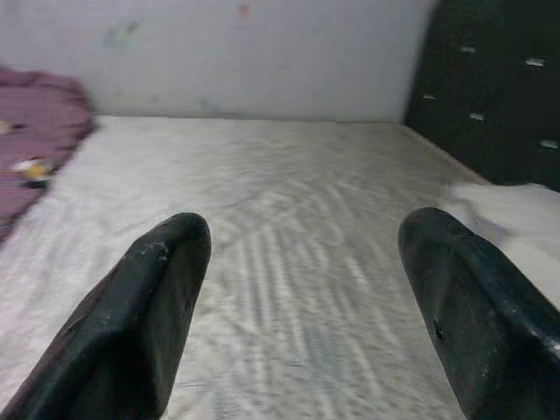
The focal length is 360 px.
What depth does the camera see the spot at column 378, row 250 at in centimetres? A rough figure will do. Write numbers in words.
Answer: seventy-four centimetres
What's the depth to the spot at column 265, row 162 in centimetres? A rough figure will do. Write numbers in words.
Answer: one hundred five centimetres
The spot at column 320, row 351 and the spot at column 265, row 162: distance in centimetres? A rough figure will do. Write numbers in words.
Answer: sixty-four centimetres
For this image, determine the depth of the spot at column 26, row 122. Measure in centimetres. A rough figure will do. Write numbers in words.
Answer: one hundred two centimetres
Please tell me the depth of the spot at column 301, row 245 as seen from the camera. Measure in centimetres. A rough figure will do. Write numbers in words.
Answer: seventy-three centimetres
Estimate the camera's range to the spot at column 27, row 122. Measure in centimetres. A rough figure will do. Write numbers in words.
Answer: one hundred two centimetres
